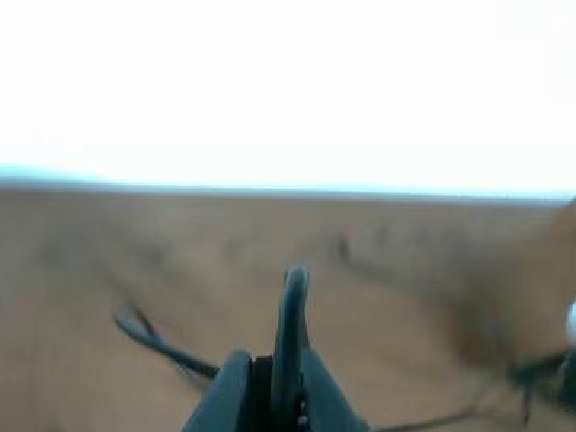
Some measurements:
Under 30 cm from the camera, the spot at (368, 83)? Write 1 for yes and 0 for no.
0
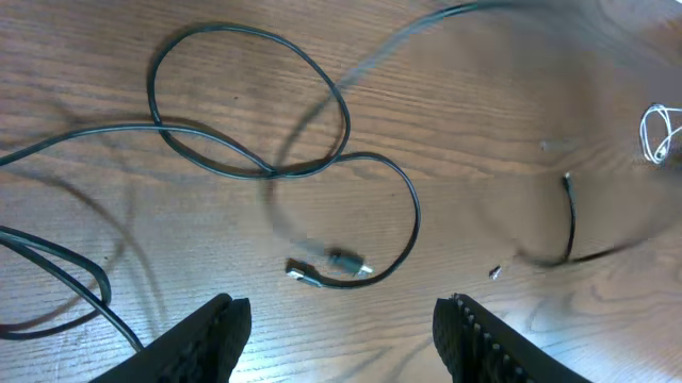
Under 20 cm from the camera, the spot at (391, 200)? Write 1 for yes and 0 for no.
0
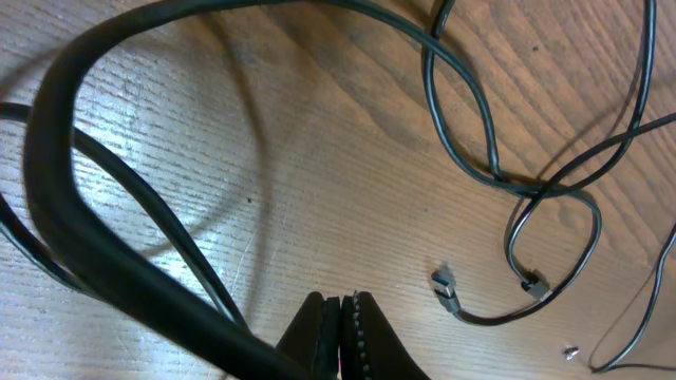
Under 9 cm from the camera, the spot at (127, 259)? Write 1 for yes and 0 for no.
1
